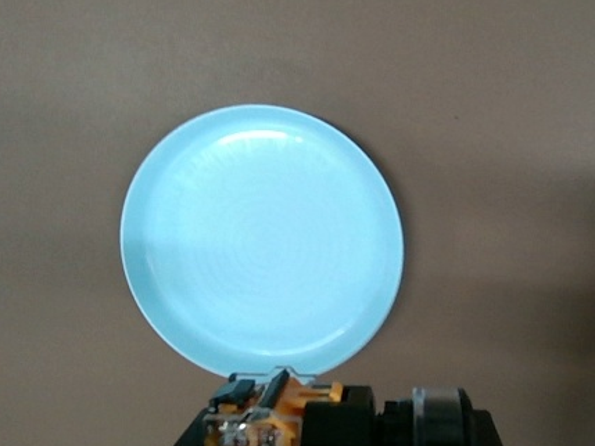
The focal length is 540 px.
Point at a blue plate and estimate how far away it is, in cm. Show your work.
Position in the image: (264, 241)
Opposite edges: (121, 242), (401, 237)
Size in the image = √((401 − 121)² + (242 − 237)²) = 280 px
Physical size ≈ 18.4 cm
Distance = focal length × physical size / size in the image = 540 × 18.4 / 280 = 35.5 cm
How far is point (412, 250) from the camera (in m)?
0.368
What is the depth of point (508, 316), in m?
0.377
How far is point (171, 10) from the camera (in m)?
0.338
